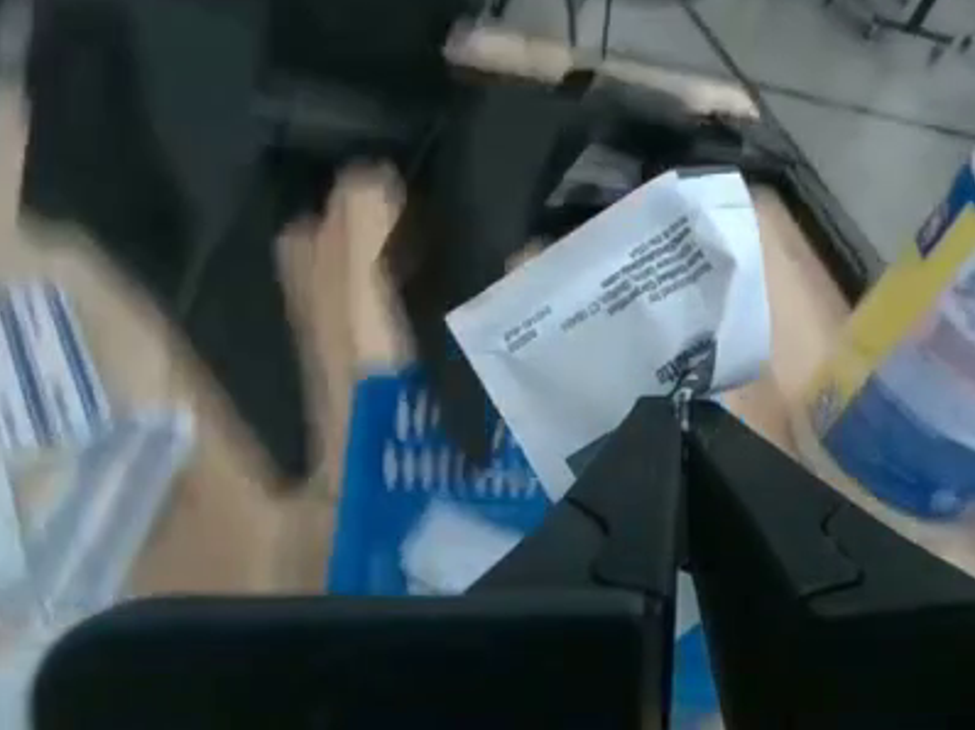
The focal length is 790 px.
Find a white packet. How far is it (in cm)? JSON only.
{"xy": [628, 317], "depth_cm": 11.2}
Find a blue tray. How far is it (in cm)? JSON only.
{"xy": [410, 471], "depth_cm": 29.8}
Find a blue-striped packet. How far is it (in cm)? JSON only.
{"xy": [50, 410], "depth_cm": 28.9}
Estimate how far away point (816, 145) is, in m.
3.056
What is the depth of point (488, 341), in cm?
11.4
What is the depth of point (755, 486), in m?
0.077
